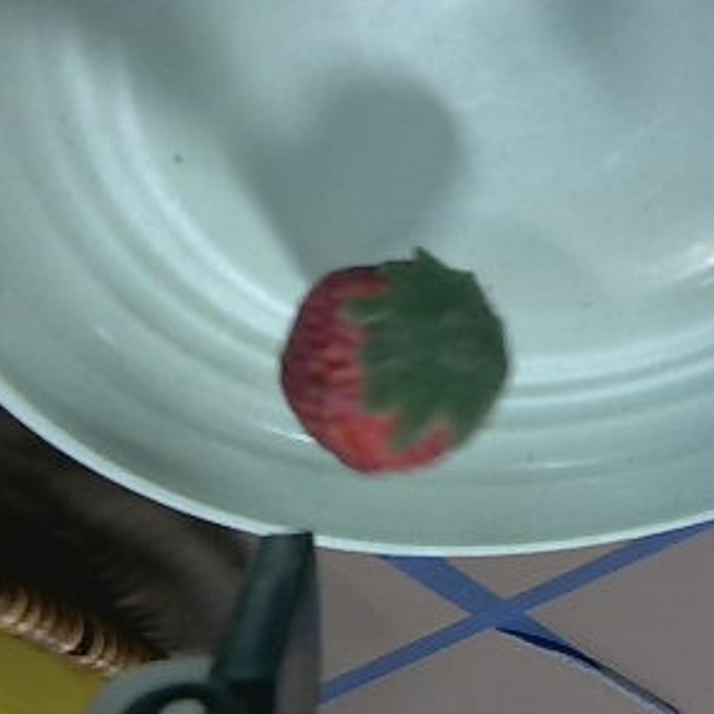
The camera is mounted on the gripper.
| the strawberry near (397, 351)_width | 32 mm |
